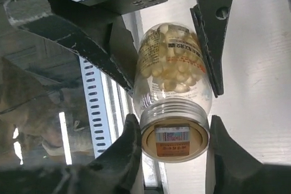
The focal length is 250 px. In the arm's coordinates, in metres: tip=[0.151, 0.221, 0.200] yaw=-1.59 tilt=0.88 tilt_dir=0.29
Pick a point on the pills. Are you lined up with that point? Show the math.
Pills: at (169, 73)
Where the gripper would land if lowered straight down: (180, 119)
Offset right in the image: about -0.004 m
Offset up in the image: about 0.029 m
Image right, in the arm's axes = (cos(yaw), sin(yaw)) = (cos(-1.59), sin(-1.59)) = (-0.019, -1.000)
Image up, in the arm's axes = (-sin(yaw), cos(yaw)) = (1.000, -0.019)
Move = offset right * image right + offset up * image up = -0.004 * (-0.019, -1.000) + 0.029 * (1.000, -0.019) = (0.029, 0.003) m
Goal = tip + move = (0.151, 0.221) + (0.029, 0.003) = (0.180, 0.224) m
Distance to move = sqrt(0.029^2 + 0.003^2) = 0.029 m
Lined up (within 0.02 m)? 0.029 >= 0.02, so no
